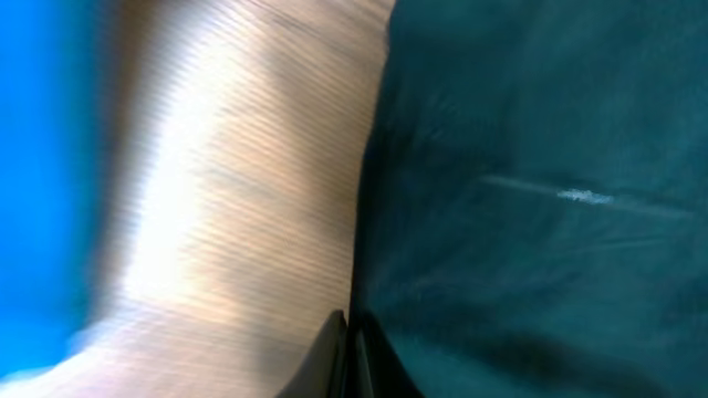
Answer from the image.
The alignment correction needed for the deep-blue garment at (48, 34) in the gripper's frame is six centimetres to the left and seven centimetres up.
The left/right displacement of the dark fabric at (532, 260) relative to the tool tip is seven centimetres to the right.
For the fingertips to be even with the dark fabric at (532, 260), the arm must advance five centimetres.
